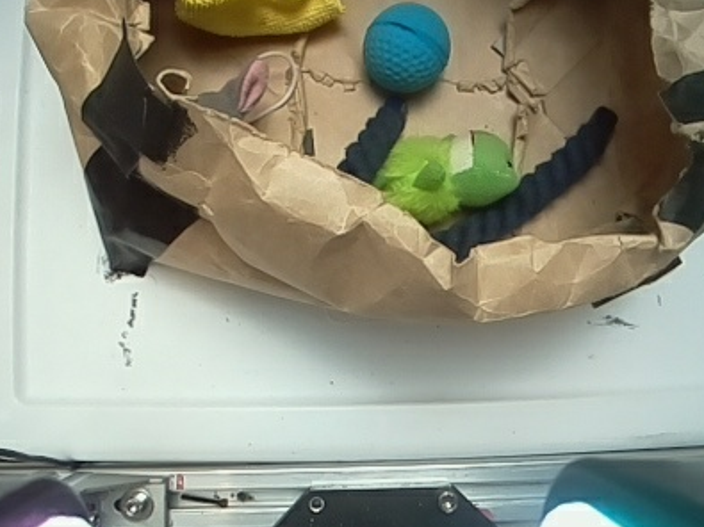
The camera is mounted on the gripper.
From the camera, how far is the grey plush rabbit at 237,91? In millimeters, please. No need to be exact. Around 288 millimetres
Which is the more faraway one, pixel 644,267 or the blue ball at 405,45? The blue ball at 405,45
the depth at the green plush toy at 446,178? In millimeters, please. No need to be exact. Around 271 millimetres
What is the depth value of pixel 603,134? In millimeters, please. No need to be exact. Around 298 millimetres
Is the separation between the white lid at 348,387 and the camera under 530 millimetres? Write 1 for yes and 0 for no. 1
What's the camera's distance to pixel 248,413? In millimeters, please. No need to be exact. Around 276 millimetres
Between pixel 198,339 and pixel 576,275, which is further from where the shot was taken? Pixel 198,339
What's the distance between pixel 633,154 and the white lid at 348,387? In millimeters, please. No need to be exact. Around 181 millimetres
